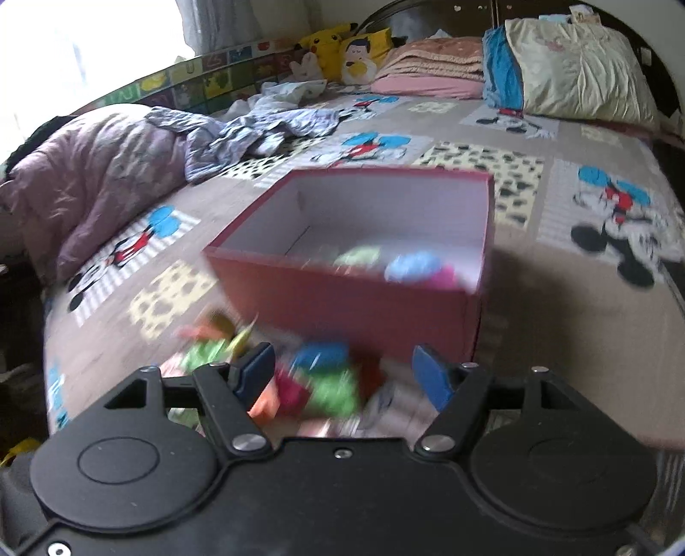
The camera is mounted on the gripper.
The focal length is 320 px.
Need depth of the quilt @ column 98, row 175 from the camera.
~66.0 cm.
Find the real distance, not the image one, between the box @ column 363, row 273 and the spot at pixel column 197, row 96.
~155.2 cm.
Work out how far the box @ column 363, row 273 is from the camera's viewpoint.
~23.2 cm.
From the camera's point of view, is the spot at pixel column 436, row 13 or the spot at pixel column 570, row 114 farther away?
The spot at pixel column 436, row 13.
